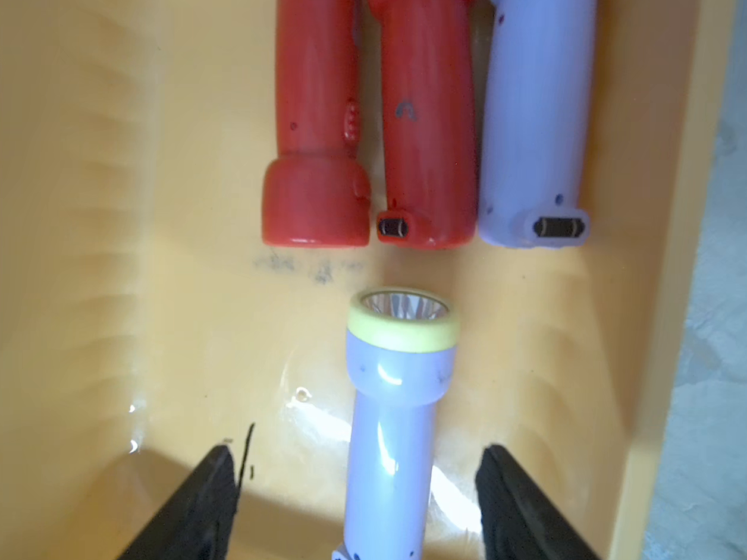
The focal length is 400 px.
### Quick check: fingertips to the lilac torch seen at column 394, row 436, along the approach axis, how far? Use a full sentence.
Moving straight along its axis, the tool tip reaches the level of the lilac torch seen at column 394, row 436 after 5 centimetres.

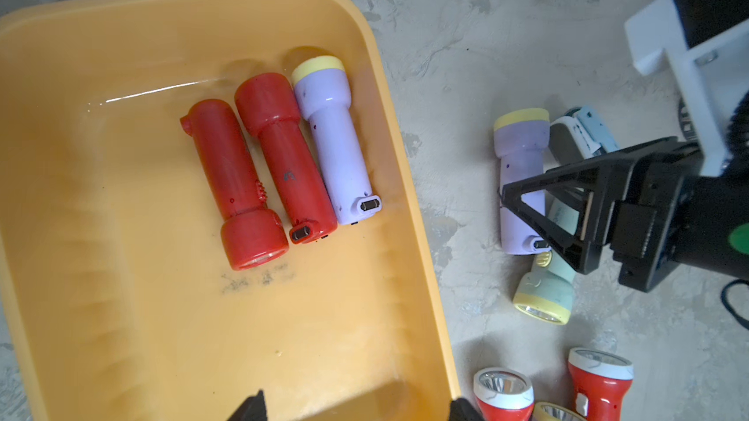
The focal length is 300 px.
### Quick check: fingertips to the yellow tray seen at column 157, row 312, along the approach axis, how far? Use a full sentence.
Moving straight along its axis, the tool tip reaches the level of the yellow tray seen at column 157, row 312 after 13 centimetres.

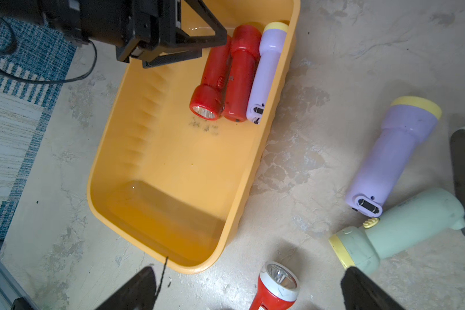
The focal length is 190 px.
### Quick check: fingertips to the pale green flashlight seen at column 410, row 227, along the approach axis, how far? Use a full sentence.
Moving straight along its axis, the tool tip reaches the level of the pale green flashlight seen at column 410, row 227 after 8 centimetres.

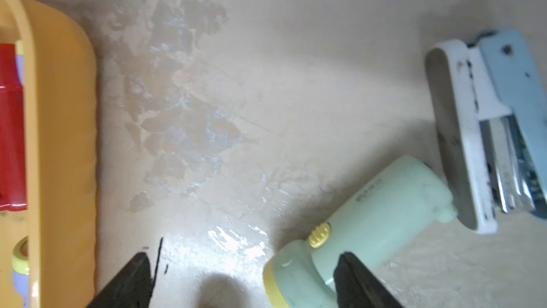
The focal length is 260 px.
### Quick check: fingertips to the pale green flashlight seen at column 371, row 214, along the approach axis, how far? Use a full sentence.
Moving straight along its axis, the tool tip reaches the level of the pale green flashlight seen at column 371, row 214 after 5 centimetres.

